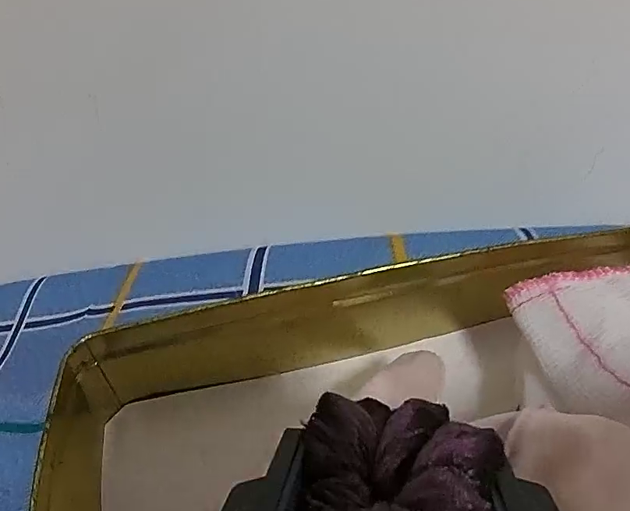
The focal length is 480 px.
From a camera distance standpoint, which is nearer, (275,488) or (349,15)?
(275,488)

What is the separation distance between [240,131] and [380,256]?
0.10 metres

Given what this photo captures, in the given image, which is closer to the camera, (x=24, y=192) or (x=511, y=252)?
(x=511, y=252)

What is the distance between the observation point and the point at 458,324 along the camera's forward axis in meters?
0.20

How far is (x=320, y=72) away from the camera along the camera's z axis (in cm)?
23.4

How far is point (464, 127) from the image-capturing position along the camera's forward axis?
251 mm

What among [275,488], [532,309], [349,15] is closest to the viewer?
[275,488]

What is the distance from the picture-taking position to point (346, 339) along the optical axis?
198 mm

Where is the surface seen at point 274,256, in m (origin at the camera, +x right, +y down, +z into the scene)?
(-0.023, 0.000, 0.279)

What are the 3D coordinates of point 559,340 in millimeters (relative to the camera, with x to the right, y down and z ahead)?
(82, 27, 145)

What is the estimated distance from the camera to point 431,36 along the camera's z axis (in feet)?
0.74

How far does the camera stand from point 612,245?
0.626 feet

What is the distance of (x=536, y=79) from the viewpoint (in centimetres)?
22.3

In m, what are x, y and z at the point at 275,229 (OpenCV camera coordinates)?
(-0.023, -0.015, 0.282)

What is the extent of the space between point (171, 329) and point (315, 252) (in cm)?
11.8

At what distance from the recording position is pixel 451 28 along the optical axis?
220 millimetres

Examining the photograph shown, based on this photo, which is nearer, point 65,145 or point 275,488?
point 275,488

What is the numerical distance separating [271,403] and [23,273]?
22.0cm

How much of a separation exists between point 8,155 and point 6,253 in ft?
0.24

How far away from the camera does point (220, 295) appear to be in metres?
0.25

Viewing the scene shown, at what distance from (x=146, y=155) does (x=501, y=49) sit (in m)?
0.20

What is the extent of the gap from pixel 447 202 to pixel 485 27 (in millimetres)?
107

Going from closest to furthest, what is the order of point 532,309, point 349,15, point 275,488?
point 275,488
point 532,309
point 349,15
